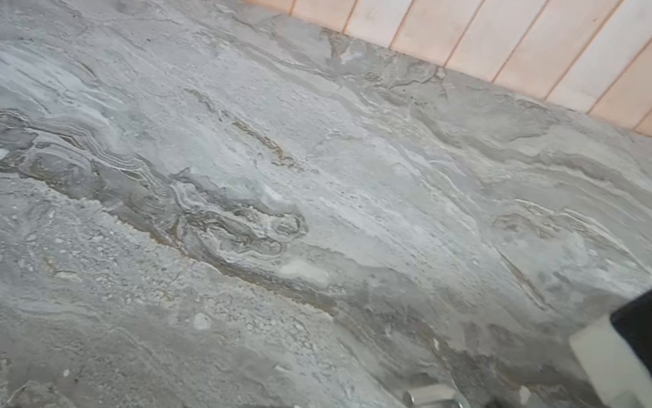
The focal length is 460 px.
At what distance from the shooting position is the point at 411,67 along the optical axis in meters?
0.560

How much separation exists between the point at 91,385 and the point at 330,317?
0.488 ft

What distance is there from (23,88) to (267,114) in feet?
0.663

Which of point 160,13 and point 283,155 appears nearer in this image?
point 283,155

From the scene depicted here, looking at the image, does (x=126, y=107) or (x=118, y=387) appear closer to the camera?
(x=118, y=387)

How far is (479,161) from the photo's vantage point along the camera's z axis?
0.487 meters

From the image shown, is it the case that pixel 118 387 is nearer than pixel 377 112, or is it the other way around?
pixel 118 387

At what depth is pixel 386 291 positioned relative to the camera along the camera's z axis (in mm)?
343

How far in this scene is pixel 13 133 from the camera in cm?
29.5

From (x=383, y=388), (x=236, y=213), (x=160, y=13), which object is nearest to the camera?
(x=383, y=388)

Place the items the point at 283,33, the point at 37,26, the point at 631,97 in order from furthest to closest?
the point at 631,97 → the point at 283,33 → the point at 37,26

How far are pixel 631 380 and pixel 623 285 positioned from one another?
29.1 centimetres

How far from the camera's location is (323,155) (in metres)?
0.406

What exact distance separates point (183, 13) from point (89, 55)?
125mm

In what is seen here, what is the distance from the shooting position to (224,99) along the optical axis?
0.400 m

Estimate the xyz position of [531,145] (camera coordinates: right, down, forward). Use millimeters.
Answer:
(220, -63, 543)

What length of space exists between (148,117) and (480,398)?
0.991 feet

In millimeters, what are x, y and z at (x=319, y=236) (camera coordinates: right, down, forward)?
(-7, 22, 349)

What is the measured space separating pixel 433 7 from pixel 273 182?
33.9 centimetres

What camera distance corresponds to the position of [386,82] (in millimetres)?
519

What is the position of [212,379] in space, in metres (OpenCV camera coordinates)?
(-0.065, 0.091, 0.258)

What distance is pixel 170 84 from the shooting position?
38.7cm

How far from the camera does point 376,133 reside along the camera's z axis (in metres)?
0.452
